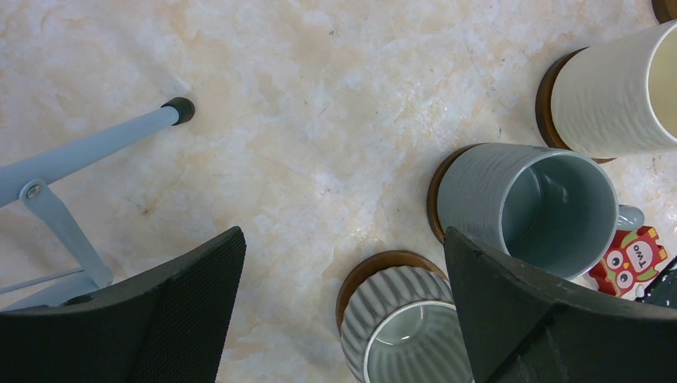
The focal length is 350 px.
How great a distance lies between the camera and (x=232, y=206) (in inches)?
11.41

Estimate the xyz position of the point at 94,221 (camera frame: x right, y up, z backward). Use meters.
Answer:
(-0.201, -0.024, -0.275)

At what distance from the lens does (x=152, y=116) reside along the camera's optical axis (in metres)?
0.228

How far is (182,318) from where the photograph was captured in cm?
9.0

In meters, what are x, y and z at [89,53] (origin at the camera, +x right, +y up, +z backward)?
(-0.200, 0.109, -0.267)

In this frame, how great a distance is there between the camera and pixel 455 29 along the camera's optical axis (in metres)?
0.308

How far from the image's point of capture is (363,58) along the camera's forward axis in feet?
0.977

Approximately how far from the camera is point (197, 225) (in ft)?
0.941

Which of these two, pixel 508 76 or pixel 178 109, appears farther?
pixel 508 76

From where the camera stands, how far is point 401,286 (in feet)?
0.806

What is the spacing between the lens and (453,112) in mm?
312

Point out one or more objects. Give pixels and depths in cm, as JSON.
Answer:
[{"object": "coasters", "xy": [375, 263], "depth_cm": 30.1}, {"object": "ribbed grey mug", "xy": [399, 327], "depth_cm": 30.3}, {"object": "cream mug", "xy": [615, 96], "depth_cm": 25.1}, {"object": "blue-grey mug", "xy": [528, 207], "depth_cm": 31.1}, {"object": "red-and-white packet", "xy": [635, 259], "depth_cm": 32.8}, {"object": "stand leg", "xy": [96, 148], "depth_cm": 17.6}]

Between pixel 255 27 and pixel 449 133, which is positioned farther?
pixel 449 133

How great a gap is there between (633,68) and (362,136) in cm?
20.1

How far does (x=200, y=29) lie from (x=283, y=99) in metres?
0.086

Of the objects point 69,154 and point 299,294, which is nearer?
point 69,154

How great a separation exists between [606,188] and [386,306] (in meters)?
0.169

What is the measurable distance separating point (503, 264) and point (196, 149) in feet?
0.834
